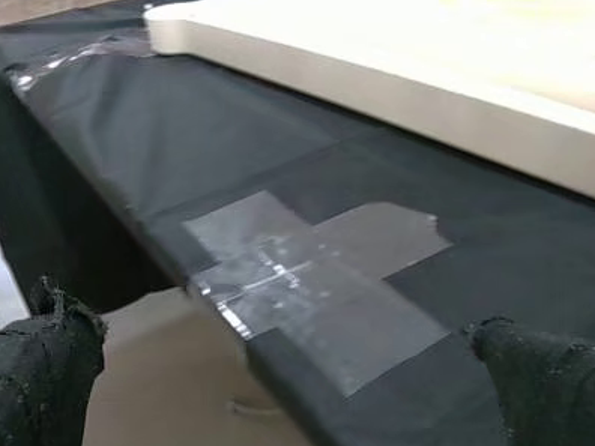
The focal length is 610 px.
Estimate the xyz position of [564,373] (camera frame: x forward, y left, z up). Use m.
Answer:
(0.081, -0.035, -0.020)

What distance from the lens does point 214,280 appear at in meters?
0.289

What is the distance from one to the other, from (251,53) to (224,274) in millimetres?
260

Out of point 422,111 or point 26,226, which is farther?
point 26,226

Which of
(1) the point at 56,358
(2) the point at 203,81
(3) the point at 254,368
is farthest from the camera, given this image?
(2) the point at 203,81

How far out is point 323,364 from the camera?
0.777ft

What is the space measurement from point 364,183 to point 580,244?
0.116 metres

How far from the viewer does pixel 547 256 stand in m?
0.288

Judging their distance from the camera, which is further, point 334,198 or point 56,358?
point 334,198

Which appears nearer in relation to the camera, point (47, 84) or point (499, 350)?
point (499, 350)

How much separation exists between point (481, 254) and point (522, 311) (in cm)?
4.2

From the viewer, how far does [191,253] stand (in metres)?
0.308

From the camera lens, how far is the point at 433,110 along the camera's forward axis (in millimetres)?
385

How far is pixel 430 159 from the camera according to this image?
37.5cm

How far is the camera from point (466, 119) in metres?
0.368

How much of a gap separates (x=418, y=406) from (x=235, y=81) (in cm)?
35.6

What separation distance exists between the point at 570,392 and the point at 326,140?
1.099ft

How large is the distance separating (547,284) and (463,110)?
13.4cm

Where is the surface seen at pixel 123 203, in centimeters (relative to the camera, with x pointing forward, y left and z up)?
(36.0, 10.4, 1.2)

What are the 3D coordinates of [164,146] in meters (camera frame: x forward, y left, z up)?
(0.414, 0.091, 0.052)

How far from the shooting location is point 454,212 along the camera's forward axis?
1.063ft

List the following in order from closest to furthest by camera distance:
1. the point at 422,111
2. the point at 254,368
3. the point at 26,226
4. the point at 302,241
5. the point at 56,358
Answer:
1. the point at 56,358
2. the point at 254,368
3. the point at 302,241
4. the point at 422,111
5. the point at 26,226

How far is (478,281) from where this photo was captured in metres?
0.275
